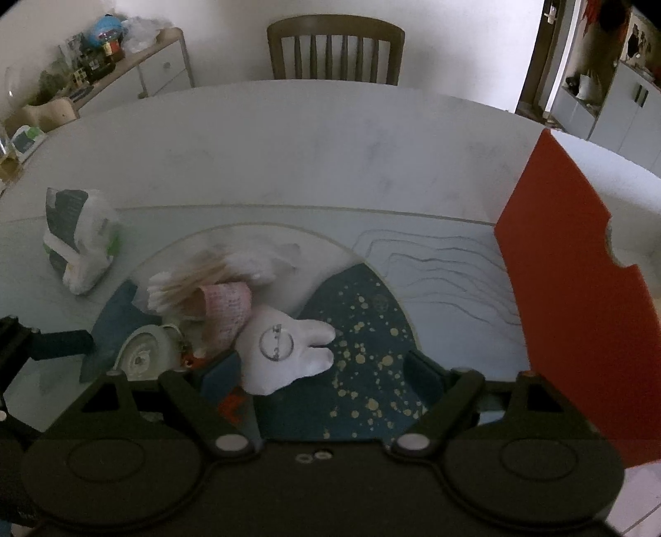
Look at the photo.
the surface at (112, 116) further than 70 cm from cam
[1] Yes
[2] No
2

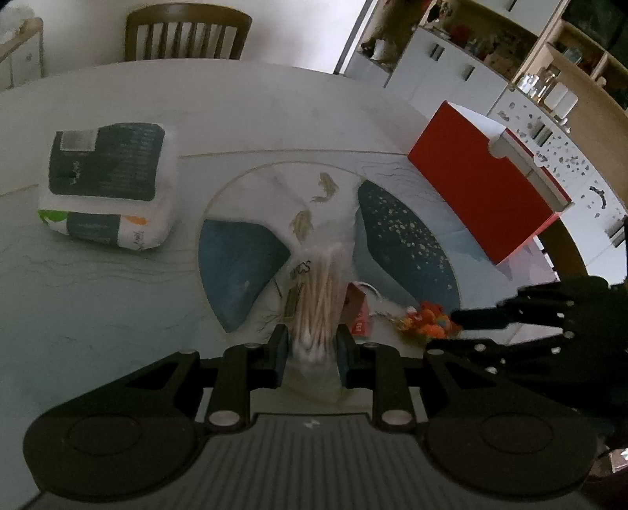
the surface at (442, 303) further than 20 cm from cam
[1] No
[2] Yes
2

